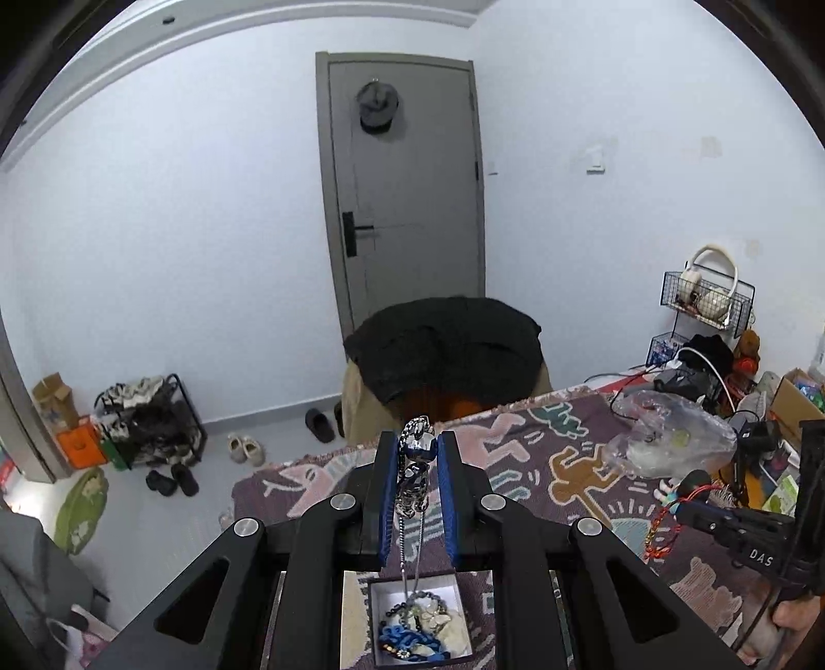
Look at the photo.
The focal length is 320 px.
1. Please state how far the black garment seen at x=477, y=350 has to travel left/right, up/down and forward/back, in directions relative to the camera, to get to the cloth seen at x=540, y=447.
Right 9 centimeters, down 19 centimeters, back 21 centimeters.
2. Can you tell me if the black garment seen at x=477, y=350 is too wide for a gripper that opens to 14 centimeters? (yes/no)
Yes.
